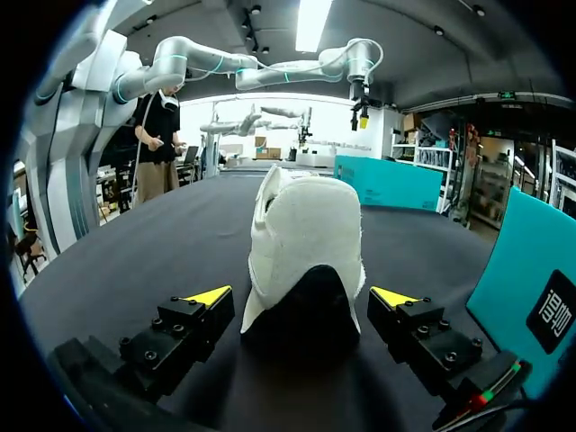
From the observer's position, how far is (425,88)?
273.4cm

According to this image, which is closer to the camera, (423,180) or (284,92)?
(423,180)

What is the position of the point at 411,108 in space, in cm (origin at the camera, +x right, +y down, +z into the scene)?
(300.5, -309.9, 386.7)

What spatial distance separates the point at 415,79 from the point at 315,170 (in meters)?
4.095

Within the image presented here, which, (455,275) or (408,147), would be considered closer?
(455,275)

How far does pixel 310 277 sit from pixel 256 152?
4805mm

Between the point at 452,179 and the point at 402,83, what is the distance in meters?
3.055

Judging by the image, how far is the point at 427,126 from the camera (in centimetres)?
267.2

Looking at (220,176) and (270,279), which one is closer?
(270,279)

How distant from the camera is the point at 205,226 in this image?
0.316m

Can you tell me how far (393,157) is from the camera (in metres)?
4.517

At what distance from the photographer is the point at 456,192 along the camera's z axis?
2457 mm

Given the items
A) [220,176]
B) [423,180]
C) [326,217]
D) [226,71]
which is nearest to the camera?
[326,217]

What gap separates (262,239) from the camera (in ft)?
0.335

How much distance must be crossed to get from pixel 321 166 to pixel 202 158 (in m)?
1.609

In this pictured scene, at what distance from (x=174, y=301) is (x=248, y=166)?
1694 millimetres

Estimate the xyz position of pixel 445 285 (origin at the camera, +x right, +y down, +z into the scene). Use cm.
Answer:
(18.3, 8.2, 18.1)

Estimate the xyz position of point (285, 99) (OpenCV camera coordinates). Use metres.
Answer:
(-0.433, -3.230, 4.256)

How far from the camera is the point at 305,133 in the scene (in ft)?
5.715

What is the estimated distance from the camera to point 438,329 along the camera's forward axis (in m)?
0.051

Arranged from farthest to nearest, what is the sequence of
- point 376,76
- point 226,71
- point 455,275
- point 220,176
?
point 376,76 → point 220,176 → point 226,71 → point 455,275

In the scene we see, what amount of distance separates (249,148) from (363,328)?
490.6cm

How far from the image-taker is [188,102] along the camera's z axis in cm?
388.9
